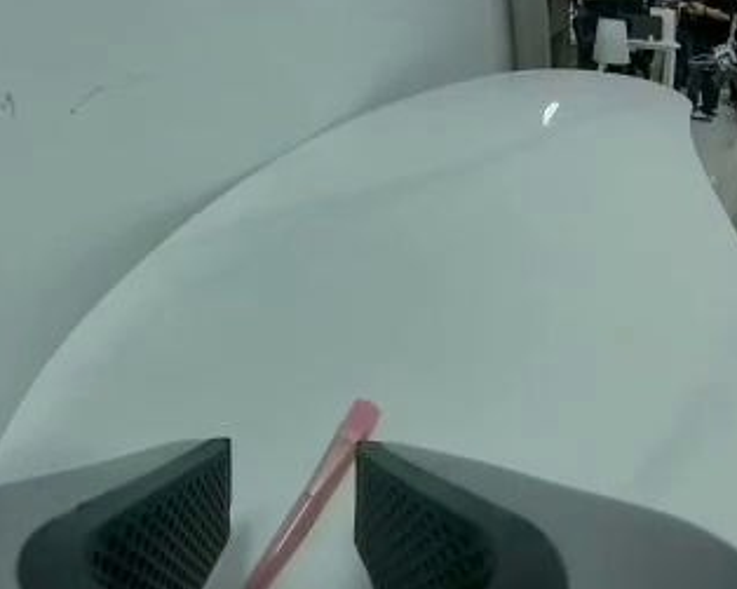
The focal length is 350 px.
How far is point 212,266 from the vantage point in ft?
1.048

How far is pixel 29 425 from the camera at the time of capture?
0.194 meters

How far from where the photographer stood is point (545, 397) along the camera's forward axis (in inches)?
7.40

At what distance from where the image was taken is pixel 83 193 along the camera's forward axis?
29.6 cm

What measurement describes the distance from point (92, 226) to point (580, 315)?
45.9 centimetres

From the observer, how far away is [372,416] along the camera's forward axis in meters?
0.193

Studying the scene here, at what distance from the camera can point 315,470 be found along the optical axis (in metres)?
0.172

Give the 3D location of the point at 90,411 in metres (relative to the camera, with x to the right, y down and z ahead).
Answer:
(-0.197, 0.091, 0.205)

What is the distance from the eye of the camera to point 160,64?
0.316m

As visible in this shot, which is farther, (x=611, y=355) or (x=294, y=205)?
(x=294, y=205)

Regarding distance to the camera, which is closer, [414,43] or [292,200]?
[292,200]

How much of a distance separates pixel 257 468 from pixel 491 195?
308 mm

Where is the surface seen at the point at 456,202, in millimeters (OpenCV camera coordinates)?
(87, -87, 341)

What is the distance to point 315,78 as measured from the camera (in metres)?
0.515

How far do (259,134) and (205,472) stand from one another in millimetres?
484

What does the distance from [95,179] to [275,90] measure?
291 mm

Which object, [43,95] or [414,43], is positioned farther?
[414,43]

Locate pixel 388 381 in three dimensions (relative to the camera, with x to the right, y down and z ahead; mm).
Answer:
(12, 51, 209)

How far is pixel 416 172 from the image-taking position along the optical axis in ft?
1.329

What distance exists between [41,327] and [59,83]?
0.272 metres

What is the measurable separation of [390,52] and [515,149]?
0.413m

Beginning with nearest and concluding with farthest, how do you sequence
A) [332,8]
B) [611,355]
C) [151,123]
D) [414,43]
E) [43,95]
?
[611,355] < [43,95] < [151,123] < [332,8] < [414,43]

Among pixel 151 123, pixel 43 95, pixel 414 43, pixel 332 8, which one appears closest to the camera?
pixel 43 95
